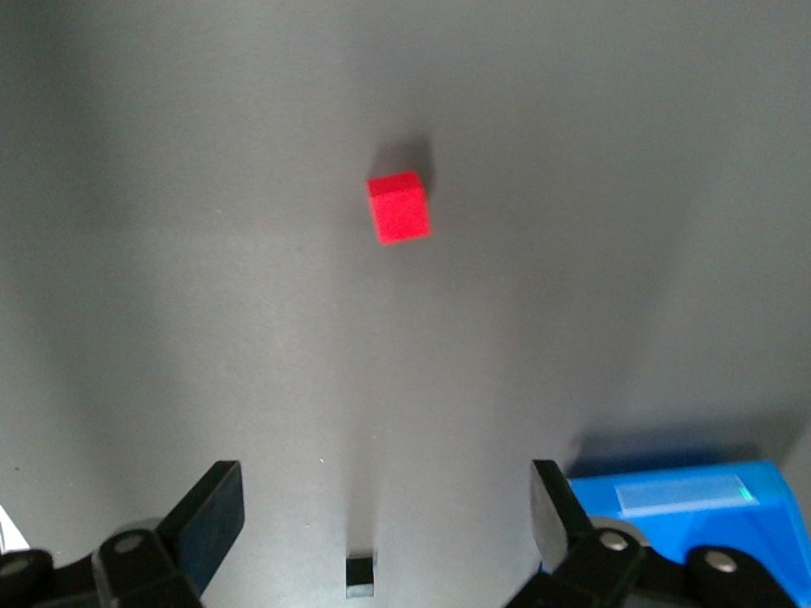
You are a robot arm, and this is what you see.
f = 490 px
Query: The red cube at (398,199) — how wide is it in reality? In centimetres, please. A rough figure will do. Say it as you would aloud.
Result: Four centimetres.
